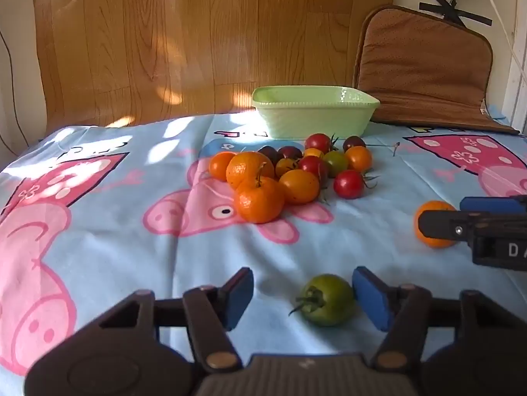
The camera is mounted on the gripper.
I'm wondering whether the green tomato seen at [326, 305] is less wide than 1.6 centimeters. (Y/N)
N

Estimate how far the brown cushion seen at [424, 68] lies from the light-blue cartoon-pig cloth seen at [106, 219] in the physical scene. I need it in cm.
63.7 centimeters

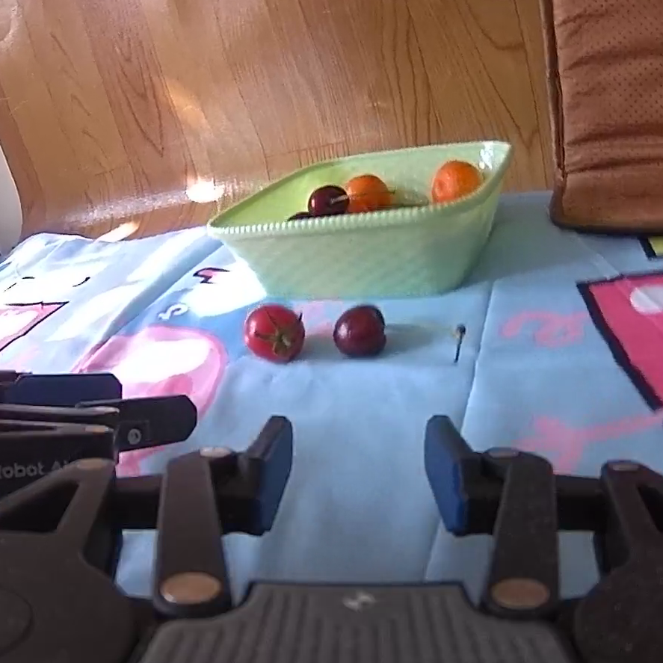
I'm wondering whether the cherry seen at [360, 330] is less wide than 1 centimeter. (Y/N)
N

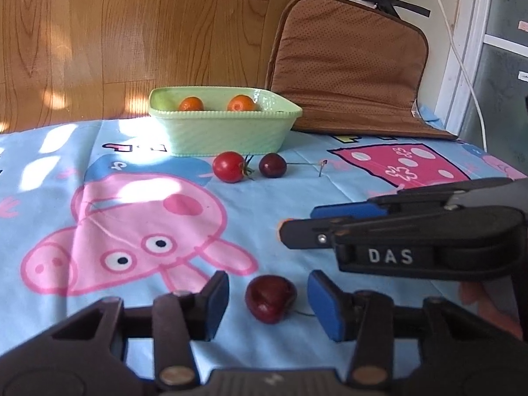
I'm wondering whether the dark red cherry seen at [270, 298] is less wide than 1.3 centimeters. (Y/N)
N

